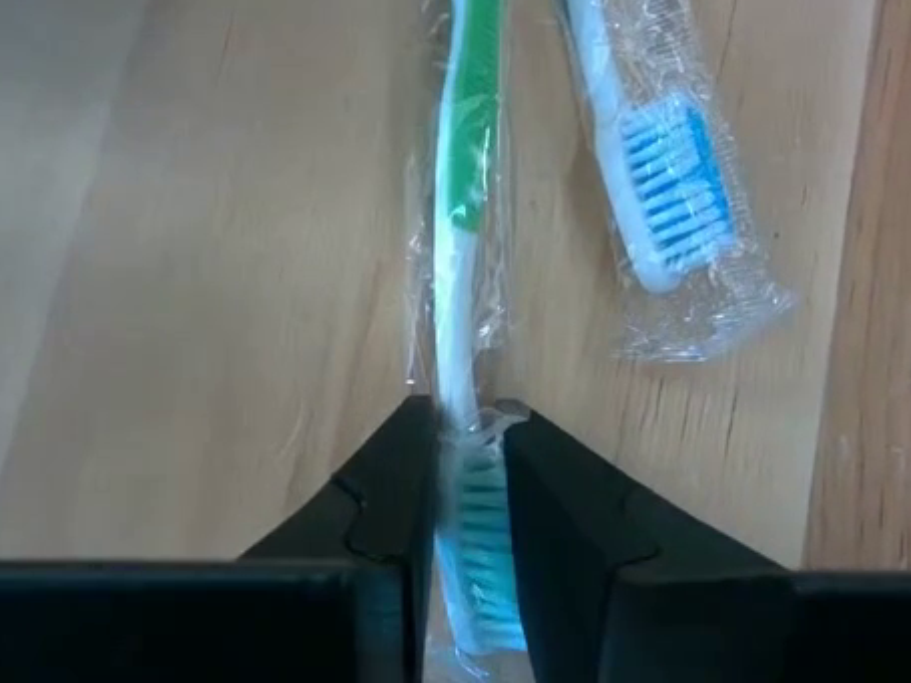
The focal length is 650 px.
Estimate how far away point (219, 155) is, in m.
0.106
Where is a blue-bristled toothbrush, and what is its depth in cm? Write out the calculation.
Position in the image: (655, 149)
Edge pixels: (594, 131), (694, 103)
Span in the image = sqrt((694 - 594)**2 + (131 - 103)**2) = 104 px
Physical span ~ 1.6 cm
Depth = focal length * physical span / span in the image = 650 * 1.6 / 104 = 10.0 cm
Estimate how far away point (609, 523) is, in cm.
6.6
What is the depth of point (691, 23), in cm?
11.1
